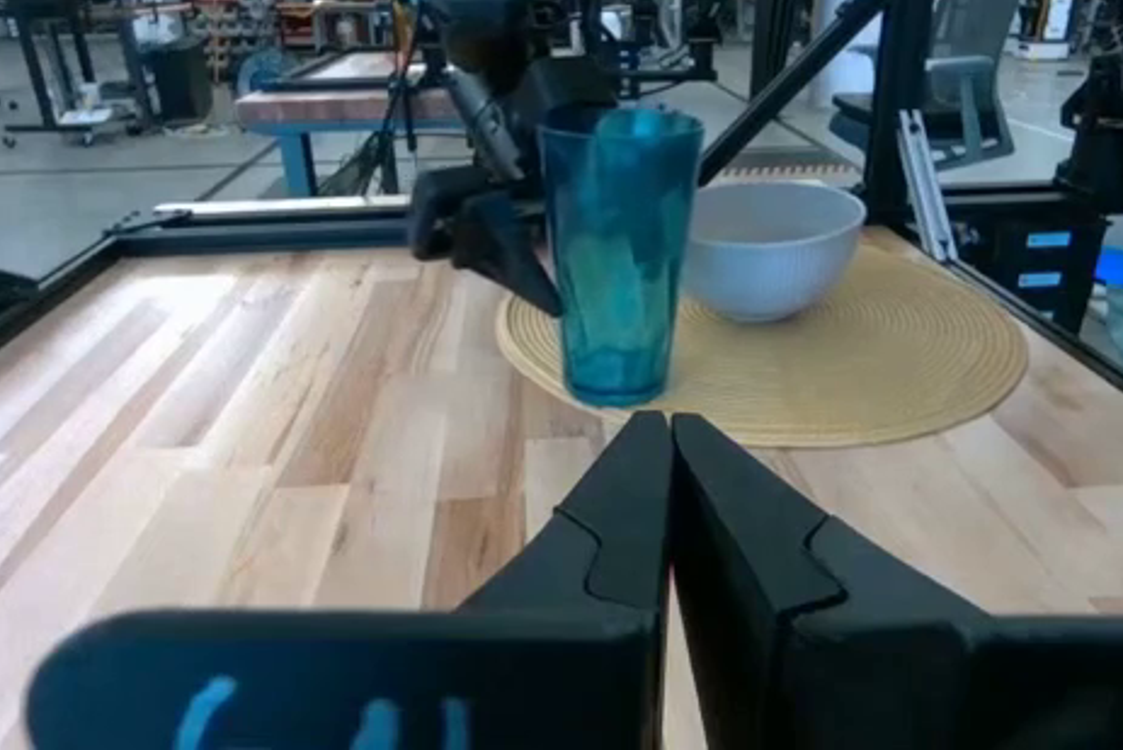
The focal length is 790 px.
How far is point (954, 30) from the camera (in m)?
2.832
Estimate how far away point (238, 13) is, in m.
4.338
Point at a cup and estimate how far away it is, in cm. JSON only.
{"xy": [619, 154], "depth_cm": 40.8}
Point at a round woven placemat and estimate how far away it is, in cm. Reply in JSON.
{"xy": [879, 370], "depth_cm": 50.7}
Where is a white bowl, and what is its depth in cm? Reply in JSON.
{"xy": [738, 268], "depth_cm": 52.5}
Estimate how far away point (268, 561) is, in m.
0.354
